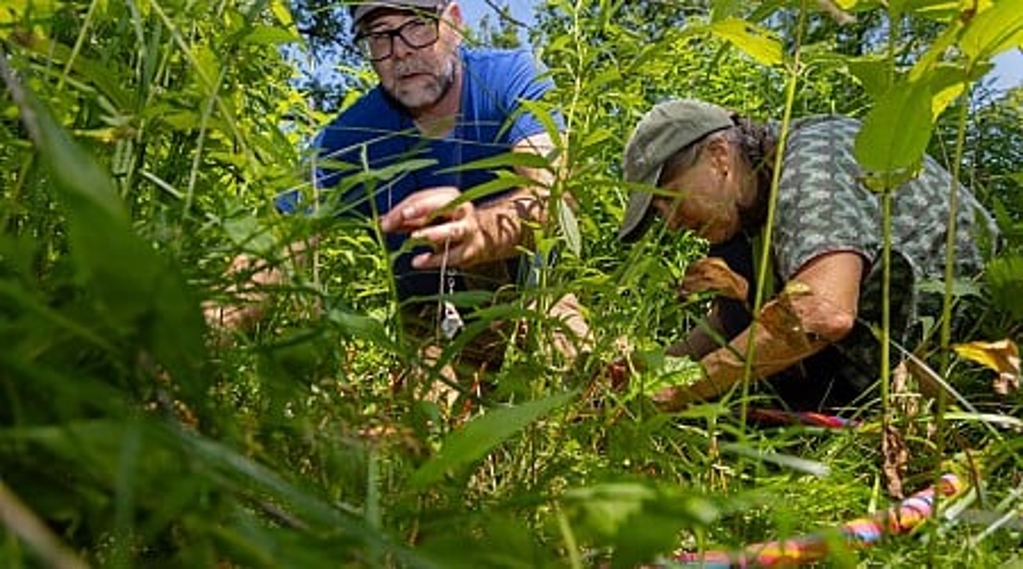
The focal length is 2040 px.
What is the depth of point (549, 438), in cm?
226.7
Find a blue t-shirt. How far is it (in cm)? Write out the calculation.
Position in the image: (435, 158)
Endpoints: (280, 210), (539, 73)
Apparent size = sqrt((539 - 280)**2 + (210 - 73)**2) = 293 px
Real size ~ 52.3 cm
Distance = focal length * real size / apparent size = 2040 * 52.3 / 293 = 364.1 cm
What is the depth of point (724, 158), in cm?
351.1
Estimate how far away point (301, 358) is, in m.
1.83
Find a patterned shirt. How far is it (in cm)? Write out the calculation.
Position in the image: (860, 231)
Endpoints: (794, 126), (935, 315)
Apparent size = sqrt((935 - 794)**2 + (315 - 126)**2) = 236 px
Real size ~ 38.8 cm
Distance = focal length * real size / apparent size = 2040 * 38.8 / 236 = 335.4 cm
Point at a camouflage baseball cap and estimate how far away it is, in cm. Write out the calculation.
Position in the image: (660, 149)
Endpoints: (619, 237), (696, 101)
Apparent size = sqrt((696 - 619)**2 + (237 - 101)**2) = 156 px
Real size ~ 27.1 cm
Distance = focal length * real size / apparent size = 2040 * 27.1 / 156 = 354.4 cm
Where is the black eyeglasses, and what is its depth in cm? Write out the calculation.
Position in the image: (405, 33)
Endpoints: (358, 48), (439, 23)
Apparent size = sqrt((439 - 358)**2 + (48 - 23)**2) = 85 px
Real size ~ 15.9 cm
Distance = focal length * real size / apparent size = 2040 * 15.9 / 85 = 381.6 cm
